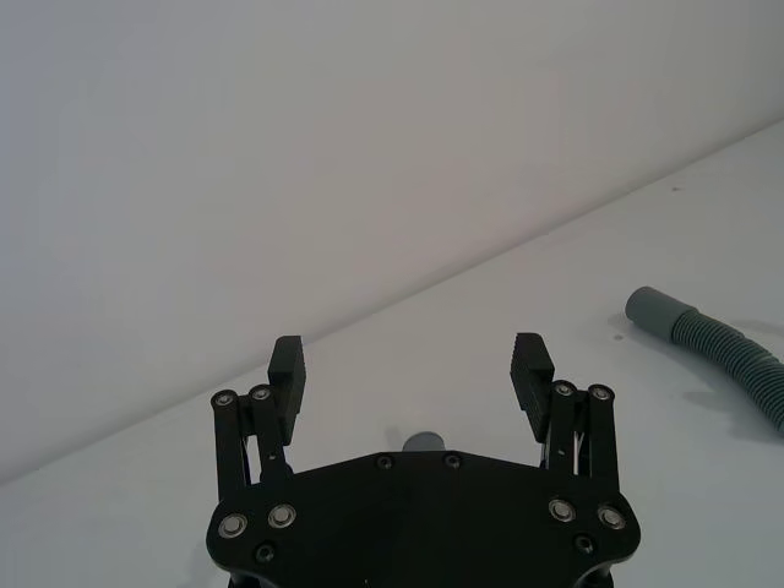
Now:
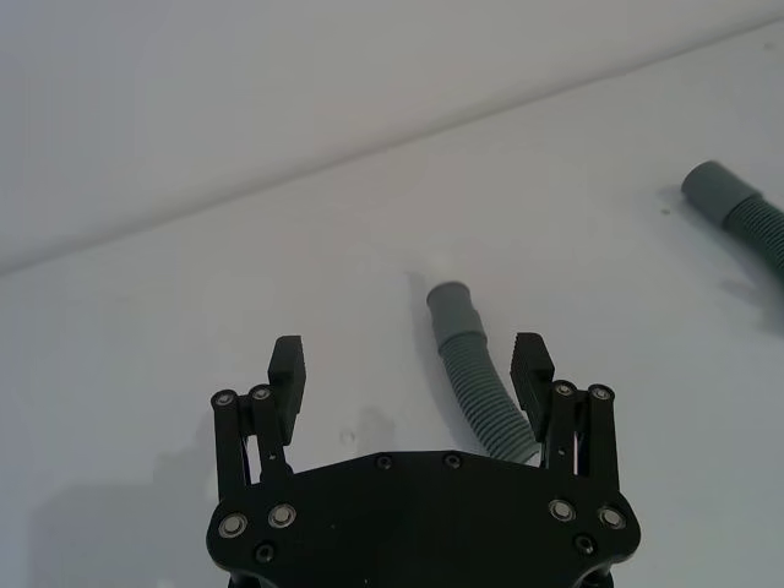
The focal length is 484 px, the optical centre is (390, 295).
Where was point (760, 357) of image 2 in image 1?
[741, 462]
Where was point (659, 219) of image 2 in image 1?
[613, 344]
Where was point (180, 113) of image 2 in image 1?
[165, 312]
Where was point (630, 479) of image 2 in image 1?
out of view
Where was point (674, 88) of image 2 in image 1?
[603, 233]
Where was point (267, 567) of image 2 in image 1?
on the gripper
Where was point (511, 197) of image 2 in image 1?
[473, 345]
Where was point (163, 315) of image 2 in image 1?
[142, 507]
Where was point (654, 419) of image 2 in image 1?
[650, 545]
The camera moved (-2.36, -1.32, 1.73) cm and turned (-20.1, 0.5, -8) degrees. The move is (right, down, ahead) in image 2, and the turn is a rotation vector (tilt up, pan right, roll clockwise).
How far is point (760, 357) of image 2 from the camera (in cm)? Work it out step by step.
Match in image 1: (741, 462)
Lens distortion: small
With the camera's turn undone = (741, 462) rotated by (20.1, -0.5, 8) degrees = (697, 329)
Parallax in x = 697 - 760 = -63 px
Pixels from centre = 697 - 390 = 307 px
Depth = (focal length · move right - pixels from centre · move ahead) / parallax = (484 · (-2.36) - 307 · 1.73) / (-63) = (-1142.24 - 531.11) / (-63) = -1673.35 / (-63) = 26.6 cm
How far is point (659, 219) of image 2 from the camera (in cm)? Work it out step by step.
Match in image 1: (613, 344)
Lens distortion: small
With the camera's turn undone = (613, 344) rotated by (20.1, -0.5, 8) degrees = (614, 204)
Parallax in x = 614 - 659 = -45 px
Pixels from centre = 614 - 390 = 224 px
Depth = (focal length · move right - pixels from centre · move ahead) / parallax = (484 · (-2.36) - 224 · 1.73) / (-45) = (-1142.24 - 387.52) / (-45) = -1529.76 / (-45) = 34.0 cm
